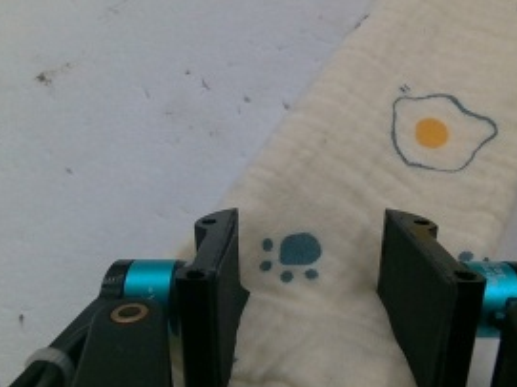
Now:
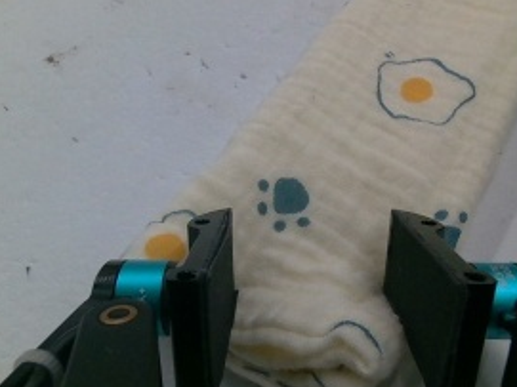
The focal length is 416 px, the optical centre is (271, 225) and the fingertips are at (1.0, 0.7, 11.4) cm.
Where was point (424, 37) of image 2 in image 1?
[440, 69]
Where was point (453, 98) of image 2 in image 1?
[471, 140]
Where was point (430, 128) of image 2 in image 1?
[446, 177]
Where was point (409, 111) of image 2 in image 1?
[423, 158]
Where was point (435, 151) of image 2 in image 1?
[452, 200]
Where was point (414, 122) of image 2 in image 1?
[429, 171]
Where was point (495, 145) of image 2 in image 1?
out of view
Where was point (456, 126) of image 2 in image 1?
[477, 167]
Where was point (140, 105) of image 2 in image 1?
[137, 132]
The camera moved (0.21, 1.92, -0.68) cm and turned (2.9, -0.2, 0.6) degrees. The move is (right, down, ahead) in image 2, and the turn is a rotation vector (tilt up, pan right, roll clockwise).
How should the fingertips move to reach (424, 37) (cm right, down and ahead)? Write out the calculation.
Same point in image 1: (440, 69)
Lens distortion: small
Corrected for the turn = (440, 69) rotated by (-2.9, 0.2, -0.6) degrees = (437, 91)
Disparity in y = 91 - 37 = 54 px
Pixels from centre = 91 - 225 = -134 px
Depth = (focal length * move down - pixels from centre * move ahead) / disparity = (416 * 1.92 - (-134) * (-0.68)) / 54 = (798.72 - 91.12) / 54 = 707.6 / 54 = 13.1 cm
Right of the camera = (x - centre x) * depth / focal length = (424 - 271) * 13.1 / 416 = 4.8 cm
Down from the camera = (y - centre y) * depth / focal length = (37 - 225) * 13.1 / 416 = -5.9 cm
From the fingertips = (right, down, depth) - fingertips = (4.8, -5.9, 13.1) - (1.0, 0.7, 11.4) = (3.8, -6.6, 1.7) cm
Between the fingers? no
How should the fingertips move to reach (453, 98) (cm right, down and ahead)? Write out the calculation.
Same point in image 1: (471, 140)
Lens distortion: small
Corrected for the turn = (471, 140) rotated by (-2.9, 0.2, -0.6) degrees = (470, 160)
Disparity in y = 160 - 98 = 62 px
Pixels from centre = 160 - 225 = -65 px
Depth = (focal length * move down - pixels from centre * move ahead) / disparity = (416 * 1.92 - (-65) * (-0.68)) / 62 = (798.72 - 44.2) / 62 = 754.52 / 62 = 12.2 cm
Right of the camera = (x - centre x) * depth / focal length = (453 - 271) * 12.2 / 416 = 5.3 cm
Down from the camera = (y - centre y) * depth / focal length = (98 - 225) * 12.2 / 416 = -3.7 cm
From the fingertips = (right, down, depth) - fingertips = (5.3, -3.7, 12.2) - (1.0, 0.7, 11.4) = (4.3, -4.4, 0.8) cm
Between the fingers? no
